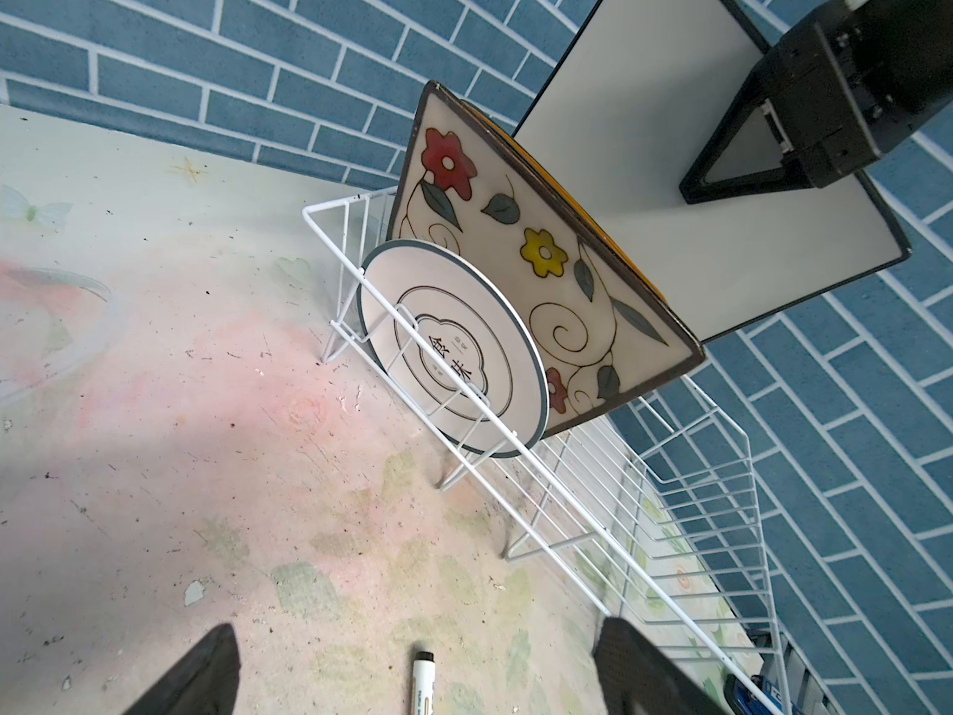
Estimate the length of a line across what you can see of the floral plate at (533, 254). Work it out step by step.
Physical span ≈ 21.6 cm
Opposite edges: (411, 136), (630, 398)
Span in the image = sqrt((630 - 411)^2 + (398 - 136)^2) = 341 px
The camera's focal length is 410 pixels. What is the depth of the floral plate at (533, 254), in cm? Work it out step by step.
Distance = focal length * physical span / span in the image = 410 * 21.6 / 341 = 26.0 cm
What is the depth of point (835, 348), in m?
0.445
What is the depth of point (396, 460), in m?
0.357
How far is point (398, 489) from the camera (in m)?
0.343
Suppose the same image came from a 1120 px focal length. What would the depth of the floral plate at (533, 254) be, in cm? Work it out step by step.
Distance = focal length * physical span / span in the image = 1120 * 21.6 / 341 = 70.9 cm
